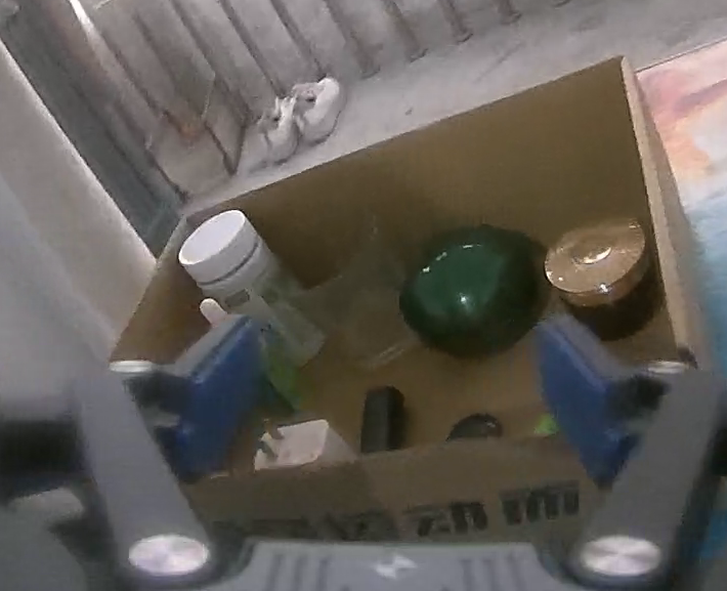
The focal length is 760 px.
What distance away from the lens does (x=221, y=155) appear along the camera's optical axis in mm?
2181

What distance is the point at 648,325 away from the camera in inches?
15.70

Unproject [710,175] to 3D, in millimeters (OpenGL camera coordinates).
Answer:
(218, 70, -441)

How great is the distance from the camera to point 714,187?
1.416 ft

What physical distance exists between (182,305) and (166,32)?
2.073 meters

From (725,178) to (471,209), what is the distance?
0.162m

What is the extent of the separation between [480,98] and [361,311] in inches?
55.01

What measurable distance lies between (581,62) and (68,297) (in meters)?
1.212

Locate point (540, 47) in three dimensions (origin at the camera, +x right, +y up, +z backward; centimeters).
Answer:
(43.9, 60.9, -178.5)

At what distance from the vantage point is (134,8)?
89.56 inches

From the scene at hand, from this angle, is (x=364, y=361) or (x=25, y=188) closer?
(x=364, y=361)

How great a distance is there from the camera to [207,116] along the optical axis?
226.4 centimetres

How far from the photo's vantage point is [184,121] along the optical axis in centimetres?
240.2

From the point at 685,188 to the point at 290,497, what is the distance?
0.311 meters

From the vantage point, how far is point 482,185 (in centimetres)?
45.7

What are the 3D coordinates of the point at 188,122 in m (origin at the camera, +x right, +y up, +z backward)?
(-0.574, 0.552, -2.395)

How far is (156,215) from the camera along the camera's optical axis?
1.856m

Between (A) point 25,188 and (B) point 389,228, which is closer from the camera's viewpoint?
(B) point 389,228

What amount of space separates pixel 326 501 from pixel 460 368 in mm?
175

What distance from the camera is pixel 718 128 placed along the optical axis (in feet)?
1.529
